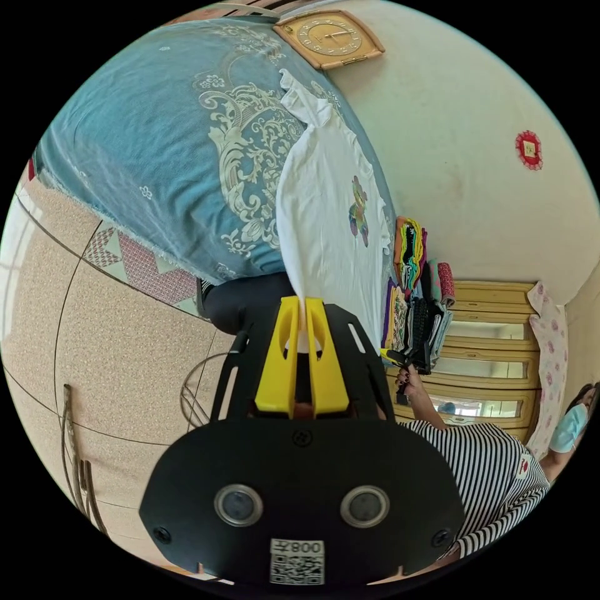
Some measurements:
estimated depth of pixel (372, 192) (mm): 727
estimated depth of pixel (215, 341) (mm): 848
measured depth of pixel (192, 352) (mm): 750
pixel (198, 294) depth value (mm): 735
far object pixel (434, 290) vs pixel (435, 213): pixel (434, 290)
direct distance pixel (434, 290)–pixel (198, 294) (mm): 1889
